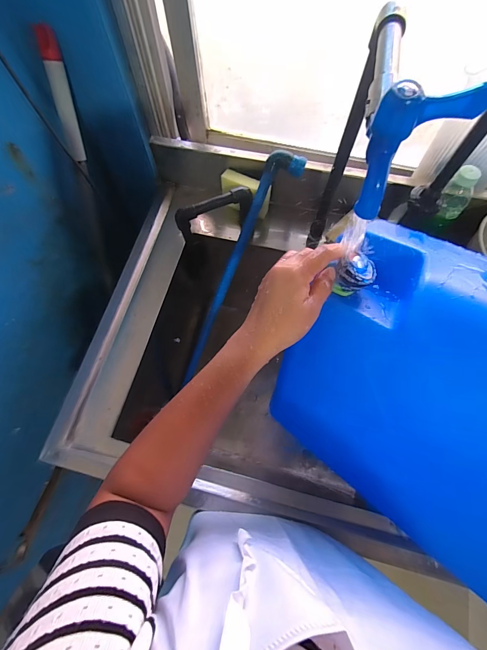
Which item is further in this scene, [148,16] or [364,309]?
[148,16]

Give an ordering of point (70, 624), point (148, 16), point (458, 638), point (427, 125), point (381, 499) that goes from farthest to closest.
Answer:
point (427, 125)
point (148, 16)
point (381, 499)
point (458, 638)
point (70, 624)

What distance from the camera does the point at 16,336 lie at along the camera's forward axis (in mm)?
656

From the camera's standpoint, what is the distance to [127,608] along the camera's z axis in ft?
0.684

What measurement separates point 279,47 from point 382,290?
0.530 m

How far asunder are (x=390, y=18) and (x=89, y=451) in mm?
699

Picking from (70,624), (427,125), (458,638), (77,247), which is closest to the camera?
(70,624)

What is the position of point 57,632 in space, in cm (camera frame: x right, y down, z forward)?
(-11.4, 18.7, 18.6)

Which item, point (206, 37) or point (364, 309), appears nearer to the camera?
point (364, 309)

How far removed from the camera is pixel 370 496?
413 mm

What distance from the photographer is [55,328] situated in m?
0.740

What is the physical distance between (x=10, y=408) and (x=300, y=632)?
0.754m

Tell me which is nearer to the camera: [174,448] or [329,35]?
[174,448]

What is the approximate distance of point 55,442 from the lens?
1.658 feet

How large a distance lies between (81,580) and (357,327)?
1.022ft

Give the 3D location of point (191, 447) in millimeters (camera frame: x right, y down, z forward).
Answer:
(-53, 125, 311)

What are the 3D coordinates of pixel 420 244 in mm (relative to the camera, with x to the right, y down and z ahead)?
(192, -87, 330)

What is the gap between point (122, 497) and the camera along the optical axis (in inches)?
11.39

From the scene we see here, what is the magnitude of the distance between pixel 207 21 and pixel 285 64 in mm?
154

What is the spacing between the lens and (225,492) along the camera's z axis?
471 mm

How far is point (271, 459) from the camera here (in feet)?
2.728

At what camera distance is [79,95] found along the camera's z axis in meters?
0.595

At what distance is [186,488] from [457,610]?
1.464 m
